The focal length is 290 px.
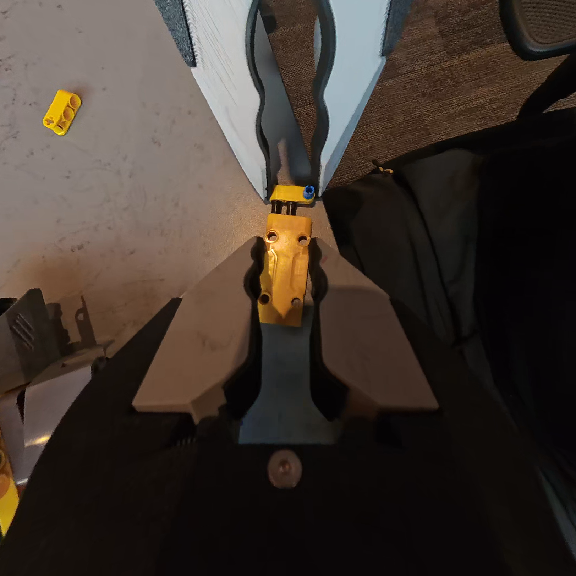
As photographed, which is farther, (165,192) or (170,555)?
(165,192)

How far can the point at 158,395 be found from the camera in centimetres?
6.7

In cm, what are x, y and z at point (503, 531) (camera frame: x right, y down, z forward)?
(3.3, 3.7, 4.6)

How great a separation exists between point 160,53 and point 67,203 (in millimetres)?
101

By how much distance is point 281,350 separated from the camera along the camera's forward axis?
6.09 inches

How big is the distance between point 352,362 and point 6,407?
4.62 inches

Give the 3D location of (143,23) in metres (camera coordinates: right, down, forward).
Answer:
(-0.083, -0.153, 0.154)

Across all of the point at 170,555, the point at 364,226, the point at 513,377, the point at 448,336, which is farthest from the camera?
the point at 364,226

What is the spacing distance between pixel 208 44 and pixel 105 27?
0.119m

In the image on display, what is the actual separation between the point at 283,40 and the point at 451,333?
99.3 cm

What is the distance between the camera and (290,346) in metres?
0.154

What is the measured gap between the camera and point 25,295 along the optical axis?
0.405 ft

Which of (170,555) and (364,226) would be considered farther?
(364,226)

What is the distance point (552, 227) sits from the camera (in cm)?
19.0

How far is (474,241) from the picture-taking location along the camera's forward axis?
0.796ft

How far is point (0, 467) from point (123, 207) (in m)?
0.119

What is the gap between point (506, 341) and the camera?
21.8 centimetres

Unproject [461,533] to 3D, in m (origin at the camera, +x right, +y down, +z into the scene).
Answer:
(0.026, 0.036, 0.045)

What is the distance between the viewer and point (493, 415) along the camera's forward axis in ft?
0.210

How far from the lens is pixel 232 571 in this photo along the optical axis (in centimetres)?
4.2

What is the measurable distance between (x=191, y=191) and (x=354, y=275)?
0.105 meters

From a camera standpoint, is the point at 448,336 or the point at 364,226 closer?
the point at 448,336

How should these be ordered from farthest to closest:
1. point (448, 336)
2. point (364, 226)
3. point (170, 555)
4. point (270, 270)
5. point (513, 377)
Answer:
point (364, 226)
point (448, 336)
point (513, 377)
point (270, 270)
point (170, 555)
